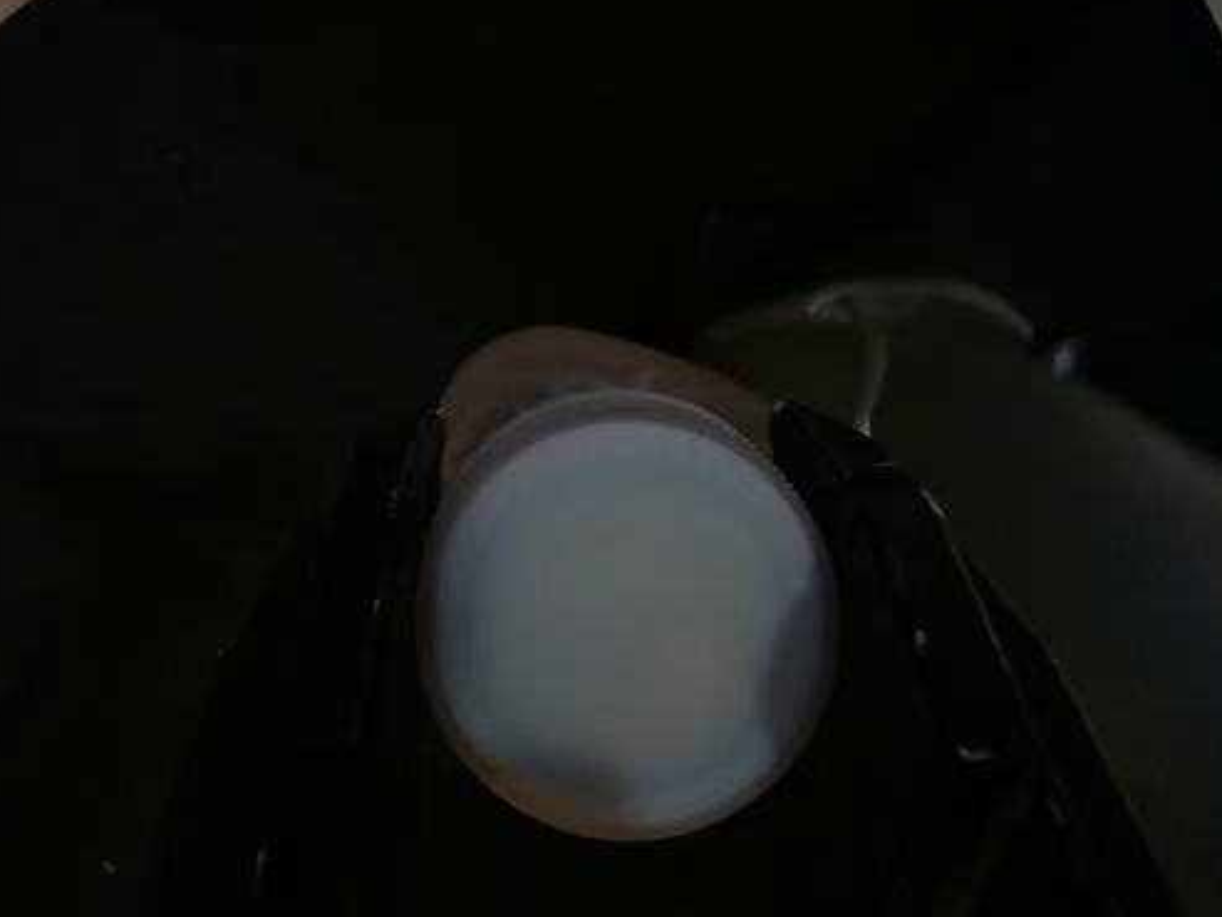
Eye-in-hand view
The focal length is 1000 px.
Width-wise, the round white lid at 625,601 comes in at 4 centimetres.
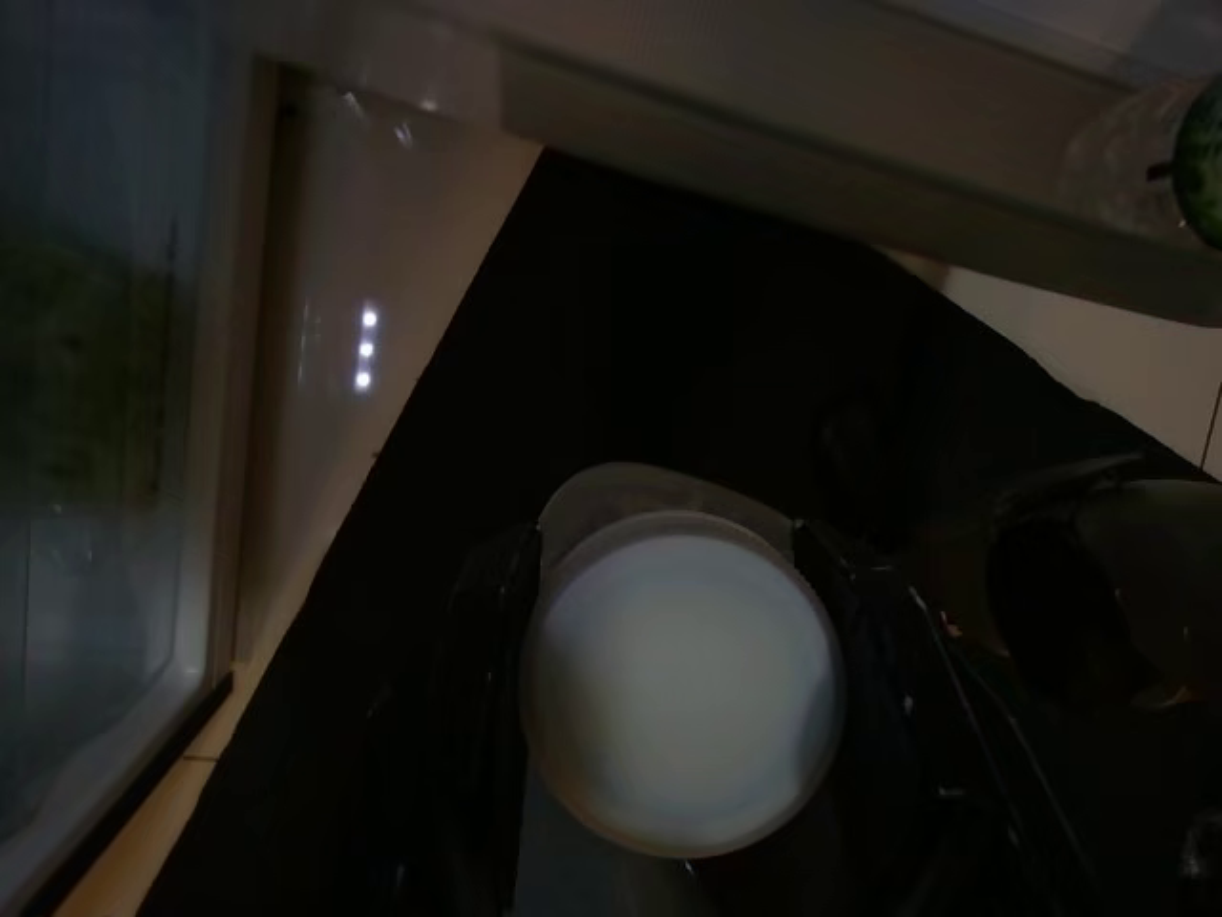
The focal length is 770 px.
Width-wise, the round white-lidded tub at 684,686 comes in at 4 centimetres.
